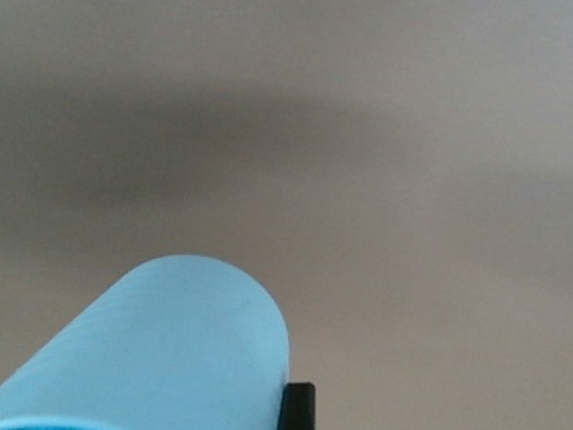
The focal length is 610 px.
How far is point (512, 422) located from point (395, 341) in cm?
9.4

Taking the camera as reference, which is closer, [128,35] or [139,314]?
[139,314]

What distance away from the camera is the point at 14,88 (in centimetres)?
34.3

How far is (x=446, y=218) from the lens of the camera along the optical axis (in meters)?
0.32

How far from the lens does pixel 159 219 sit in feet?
1.20

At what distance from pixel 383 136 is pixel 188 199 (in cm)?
11.9

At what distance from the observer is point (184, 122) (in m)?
0.33

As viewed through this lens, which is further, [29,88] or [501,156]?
[29,88]

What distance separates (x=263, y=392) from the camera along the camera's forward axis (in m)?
0.14

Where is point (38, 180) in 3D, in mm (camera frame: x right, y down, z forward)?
(-148, -21, 371)

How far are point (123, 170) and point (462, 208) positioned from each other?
0.624ft

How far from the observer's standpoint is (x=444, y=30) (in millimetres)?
272

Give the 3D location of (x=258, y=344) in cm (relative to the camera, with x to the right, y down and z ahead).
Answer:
(-0.7, 3.3, 15.7)

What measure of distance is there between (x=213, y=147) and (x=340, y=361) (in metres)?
0.16

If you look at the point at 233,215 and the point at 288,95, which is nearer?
the point at 288,95

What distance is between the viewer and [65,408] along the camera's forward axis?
0.370 ft

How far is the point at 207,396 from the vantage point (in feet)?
0.42

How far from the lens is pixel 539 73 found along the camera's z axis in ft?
0.89

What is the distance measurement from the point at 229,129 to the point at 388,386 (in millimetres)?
192

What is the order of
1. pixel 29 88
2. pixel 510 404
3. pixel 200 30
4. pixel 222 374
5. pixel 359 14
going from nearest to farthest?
pixel 222 374 < pixel 359 14 < pixel 200 30 < pixel 29 88 < pixel 510 404

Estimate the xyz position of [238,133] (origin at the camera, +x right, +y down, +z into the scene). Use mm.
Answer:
(-25, -44, 324)

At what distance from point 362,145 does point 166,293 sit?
0.18m

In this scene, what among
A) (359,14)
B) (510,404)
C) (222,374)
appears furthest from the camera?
(510,404)
